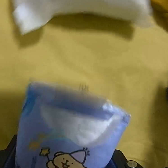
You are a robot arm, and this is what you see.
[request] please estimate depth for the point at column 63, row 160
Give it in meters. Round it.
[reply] 0.08 m
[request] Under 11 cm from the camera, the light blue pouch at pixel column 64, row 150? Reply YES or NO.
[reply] YES
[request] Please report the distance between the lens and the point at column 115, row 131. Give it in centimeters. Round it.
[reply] 8 cm
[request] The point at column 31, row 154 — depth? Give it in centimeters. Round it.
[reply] 7 cm
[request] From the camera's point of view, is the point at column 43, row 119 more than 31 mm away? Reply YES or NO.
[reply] YES
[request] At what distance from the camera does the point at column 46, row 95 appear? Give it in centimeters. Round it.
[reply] 7 cm
